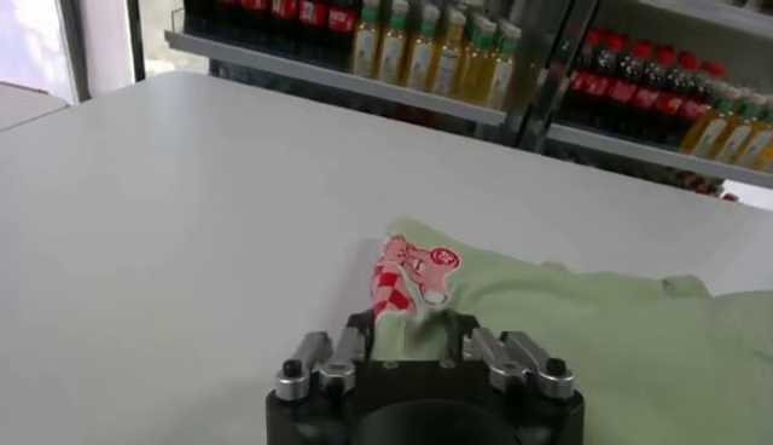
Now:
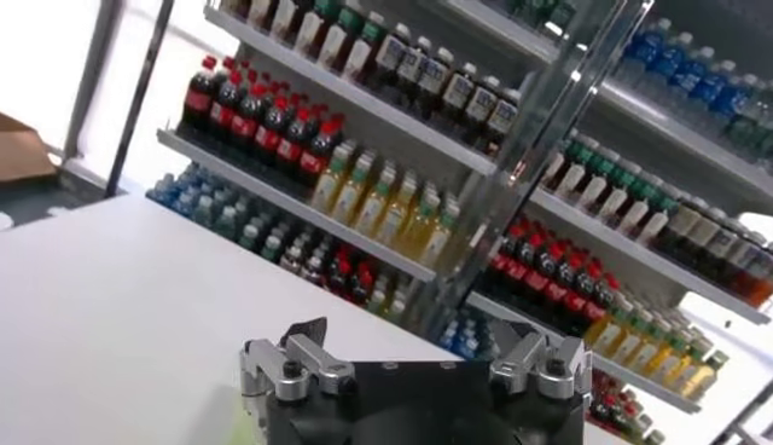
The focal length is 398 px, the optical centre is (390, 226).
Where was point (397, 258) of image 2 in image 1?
[461, 106]
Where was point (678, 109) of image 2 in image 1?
out of view
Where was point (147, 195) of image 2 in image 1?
hidden
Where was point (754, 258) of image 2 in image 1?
out of view
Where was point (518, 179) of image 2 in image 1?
out of view
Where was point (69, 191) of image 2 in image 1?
hidden
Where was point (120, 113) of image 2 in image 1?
[115, 46]
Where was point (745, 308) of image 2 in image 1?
out of view
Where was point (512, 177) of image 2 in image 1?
out of view
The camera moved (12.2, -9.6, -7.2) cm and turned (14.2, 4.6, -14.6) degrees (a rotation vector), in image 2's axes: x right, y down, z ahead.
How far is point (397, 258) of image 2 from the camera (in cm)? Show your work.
Same point in image 1: (461, 106)
Lens distortion: small
Without the rotation = (461, 106) rotated by (-14.2, -4.6, 14.6) degrees = (441, 224)
Disparity in x = 441 - 397 = 44 px
Pixels from centre = 441 - 390 = 51 px
Depth = (focal length * move right - pixels from centre * move ahead) / disparity = (398 * 12.2 - 51 * (-7.2)) / 44 = (4855.6 - (-367.2)) / 44 = 5222.8 / 44 = 118.7 cm
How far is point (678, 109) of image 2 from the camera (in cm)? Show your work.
Same point in image 1: out of view, so can't triangulate
Estimated depth ~ 102.9 cm
